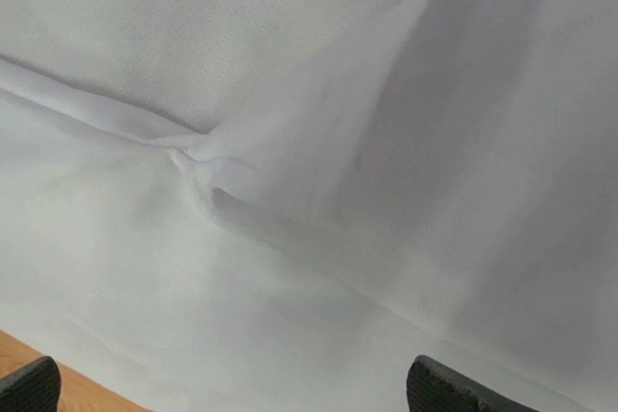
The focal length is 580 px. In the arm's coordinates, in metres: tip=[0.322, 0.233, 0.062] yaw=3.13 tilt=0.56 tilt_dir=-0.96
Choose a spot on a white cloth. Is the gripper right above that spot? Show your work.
White cloth: pixel (518, 165)
Where the gripper would land: (287, 288)
Offset right in the picture ≈ 0.061 m
Offset up in the picture ≈ 0.044 m
Picture right, in the arm's axes = (cos(yaw), sin(yaw)) = (cos(3.13), sin(3.13)) = (-1.000, 0.012)
Picture up, in the arm's axes = (-sin(yaw), cos(yaw)) = (-0.012, -1.000)
Move = offset right × picture right + offset up × picture up = 0.061 × (-1.000, 0.012) + 0.044 × (-0.012, -1.000) = (-0.062, -0.043) m
Target = tip + move = (0.322, 0.233) + (-0.062, -0.043) = (0.260, 0.190) m
Distance to move = √((-0.062)² + (-0.043)²) = 0.075 m
Lined up (within 0.02 m)? 0.075 ≥ 0.02, so no
